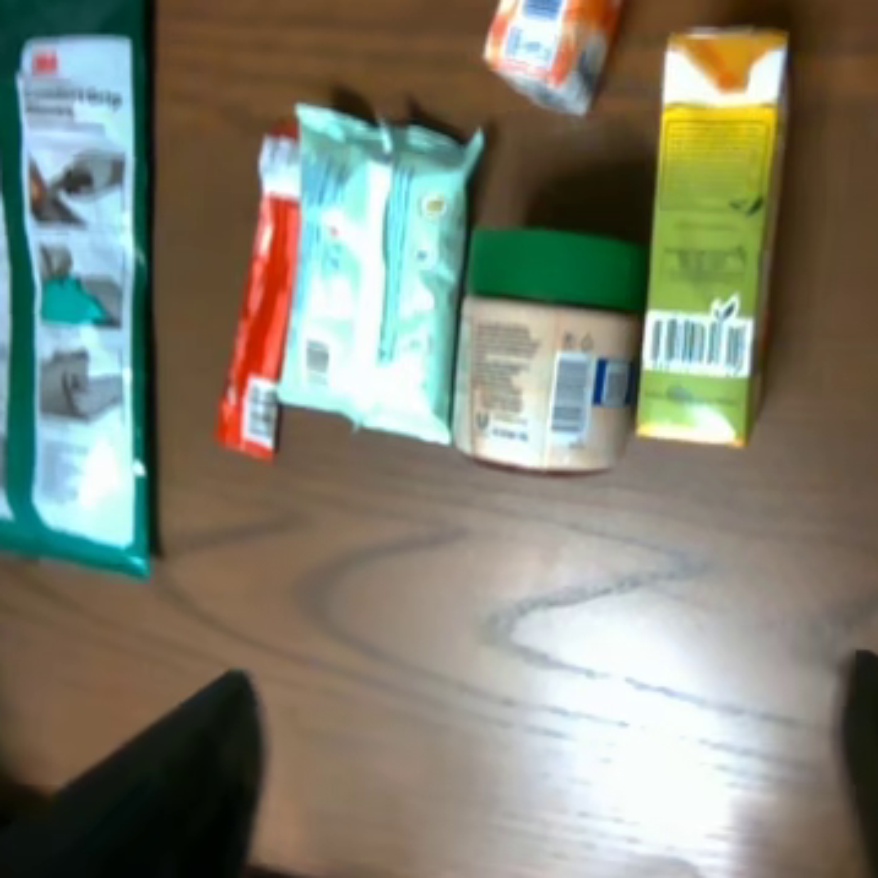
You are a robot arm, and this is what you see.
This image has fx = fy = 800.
In the wrist camera view, aligning the jaws with the carton @ column 710, row 234 takes a move of 0.055 metres to the right and 0.025 metres up.
The along-axis distance from the fingertips to the carton @ column 710, row 234 works out to 0.187 metres.
